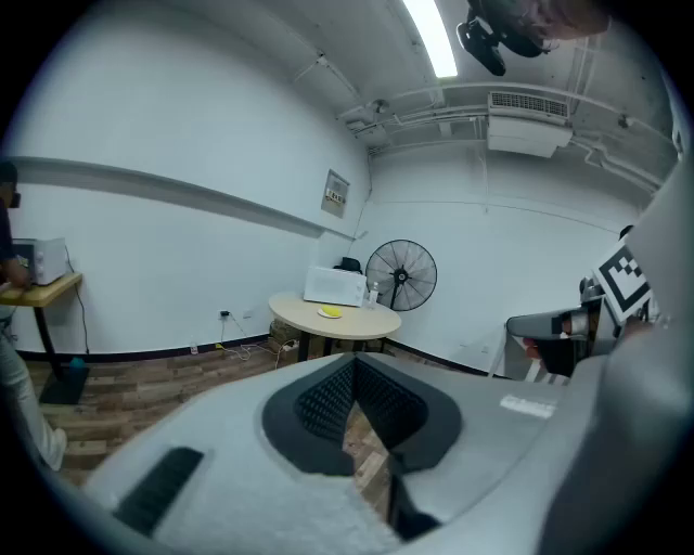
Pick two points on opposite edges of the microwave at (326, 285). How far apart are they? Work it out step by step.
True span ≈ 45.8 cm
Edge pixels: (306, 283), (365, 290)
Span in the image = √((365 − 306)² + (290 − 283)²) = 59 px
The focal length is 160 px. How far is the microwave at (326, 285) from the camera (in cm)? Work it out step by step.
Distance = focal length × true span ÷ span in the image = 160 × 45.8 ÷ 59 = 124.2 cm
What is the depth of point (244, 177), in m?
1.160
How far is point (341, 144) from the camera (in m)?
1.923
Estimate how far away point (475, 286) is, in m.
1.666
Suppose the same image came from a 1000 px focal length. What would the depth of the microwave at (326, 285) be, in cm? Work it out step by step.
Distance = focal length × true span ÷ span in the image = 1000 × 45.8 ÷ 59 = 776.3 cm
